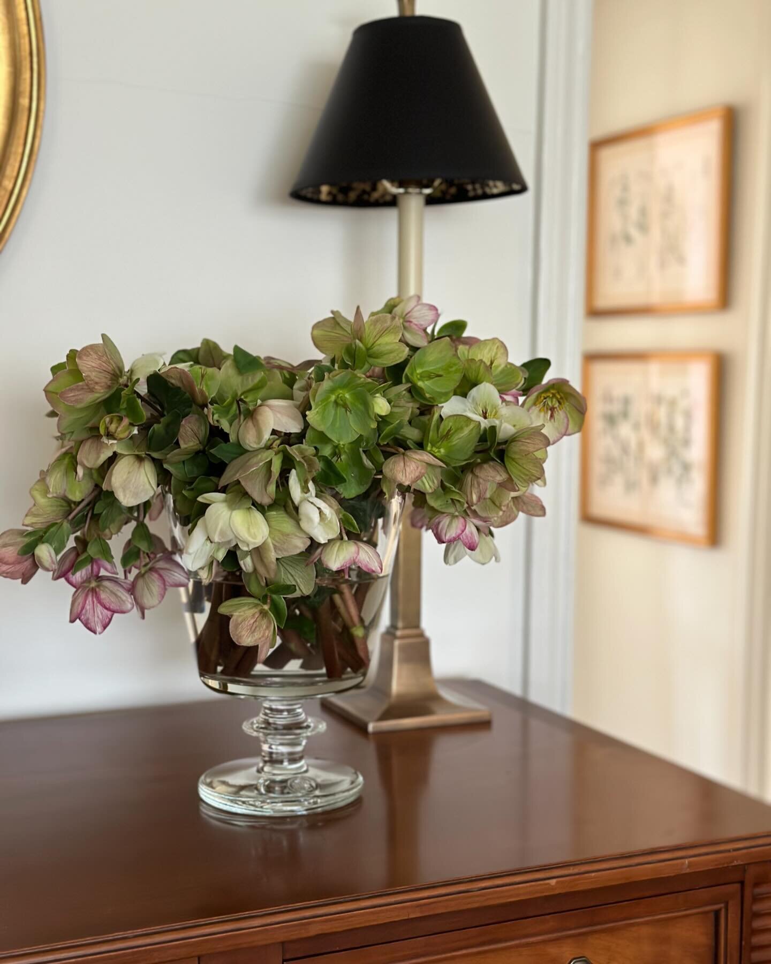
Is the glass footed vase in excess of 60 cm from the lens?
=> yes
Is the black lampshade in excess of 62 cm from the lens?
=> yes
Is the wooden picture frame at (661, 217) in excess of 200 cm from the lens?
=> yes
Is pixel (226, 415) in excess of 200 cm from the lens?
=> no
Is the square brass lamp base at (405, 690) in excess of 70 cm from the lens?
=> yes
